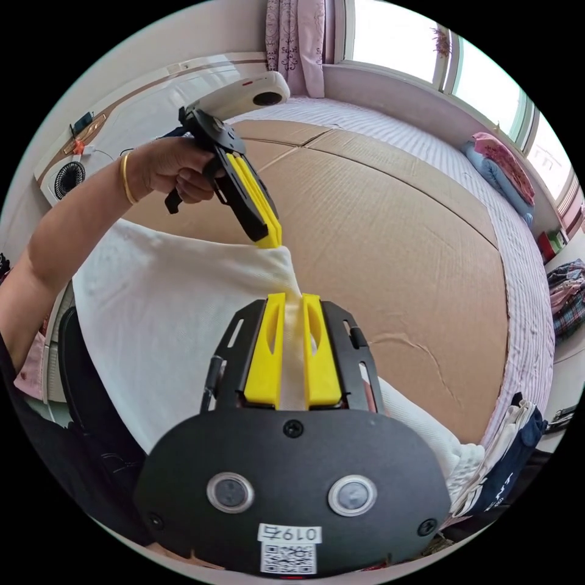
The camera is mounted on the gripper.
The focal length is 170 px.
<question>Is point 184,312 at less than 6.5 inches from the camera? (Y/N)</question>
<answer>N.</answer>
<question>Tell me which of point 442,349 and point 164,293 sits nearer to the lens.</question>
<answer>Point 442,349.</answer>
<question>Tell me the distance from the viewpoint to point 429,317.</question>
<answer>About 11.1 inches.</answer>
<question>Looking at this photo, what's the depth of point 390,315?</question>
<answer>About 11.4 inches.</answer>
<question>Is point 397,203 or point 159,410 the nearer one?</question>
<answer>Point 159,410.</answer>
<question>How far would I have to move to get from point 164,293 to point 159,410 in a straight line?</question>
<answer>About 9.8 inches.</answer>
